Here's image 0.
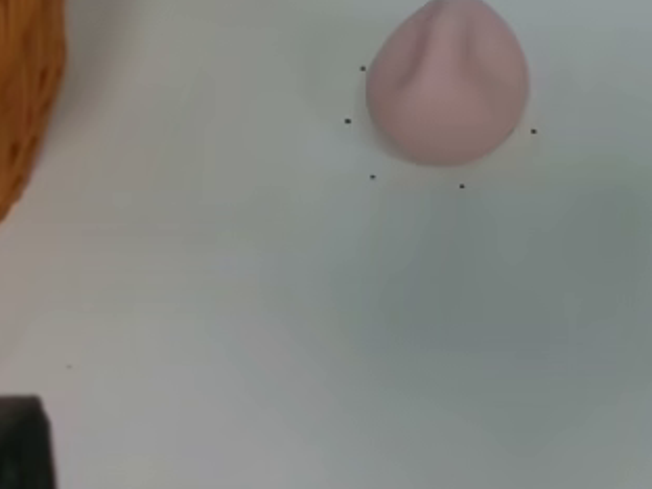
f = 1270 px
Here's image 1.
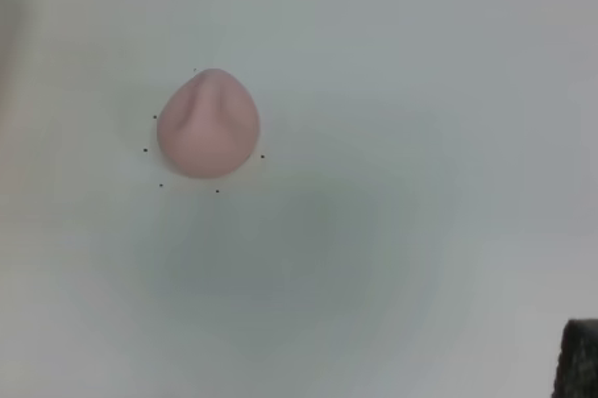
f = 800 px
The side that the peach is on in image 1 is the left.
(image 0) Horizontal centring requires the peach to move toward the left.
